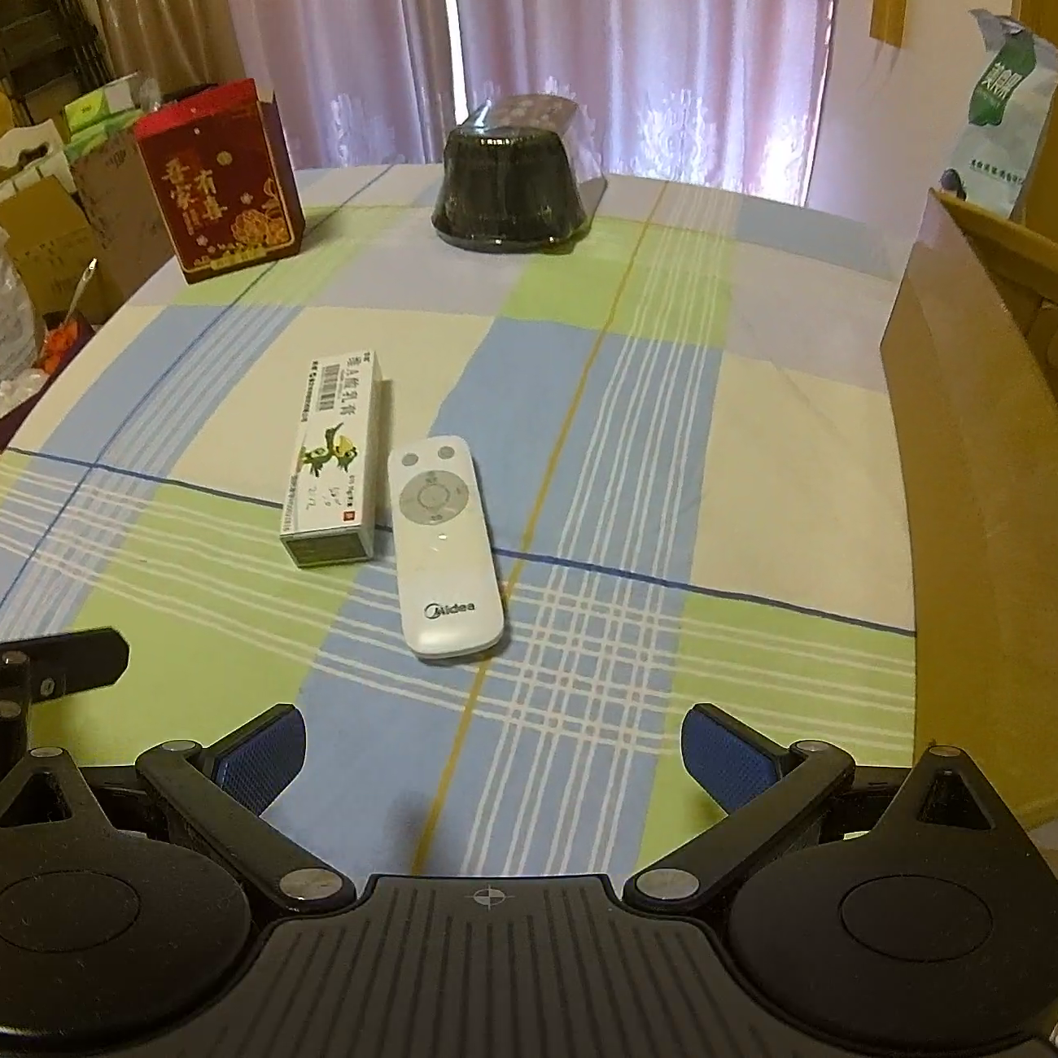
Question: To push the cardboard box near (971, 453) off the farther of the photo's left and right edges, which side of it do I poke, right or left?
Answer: right

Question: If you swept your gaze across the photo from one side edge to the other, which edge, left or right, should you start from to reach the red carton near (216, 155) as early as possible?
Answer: left

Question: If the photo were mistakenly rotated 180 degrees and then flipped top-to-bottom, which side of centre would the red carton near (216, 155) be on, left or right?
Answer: right

